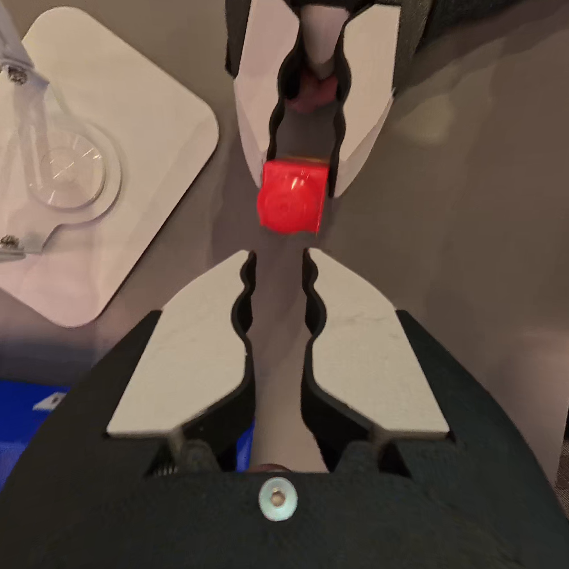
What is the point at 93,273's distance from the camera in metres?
0.27

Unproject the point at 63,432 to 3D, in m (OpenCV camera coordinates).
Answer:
(-0.044, 0.029, 0.061)

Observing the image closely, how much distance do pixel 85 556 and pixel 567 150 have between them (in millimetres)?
417

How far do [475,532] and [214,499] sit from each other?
1.52 inches

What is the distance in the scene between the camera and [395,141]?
28.1cm

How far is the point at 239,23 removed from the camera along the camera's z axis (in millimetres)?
155

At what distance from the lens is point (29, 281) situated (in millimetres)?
263

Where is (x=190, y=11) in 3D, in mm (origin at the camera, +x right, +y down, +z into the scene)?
(-79, -227, 256)

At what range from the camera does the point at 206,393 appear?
0.07 meters

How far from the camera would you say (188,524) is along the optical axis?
4.6cm

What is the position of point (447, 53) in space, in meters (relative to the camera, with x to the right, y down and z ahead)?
(0.143, -0.204, 0.277)

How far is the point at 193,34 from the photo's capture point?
25.8 centimetres

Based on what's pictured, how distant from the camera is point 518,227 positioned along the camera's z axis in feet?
0.98

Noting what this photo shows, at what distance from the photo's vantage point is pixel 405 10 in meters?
0.15

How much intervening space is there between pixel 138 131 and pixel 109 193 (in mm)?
57

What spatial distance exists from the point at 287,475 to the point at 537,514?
1.60 inches

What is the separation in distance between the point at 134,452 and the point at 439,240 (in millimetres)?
299
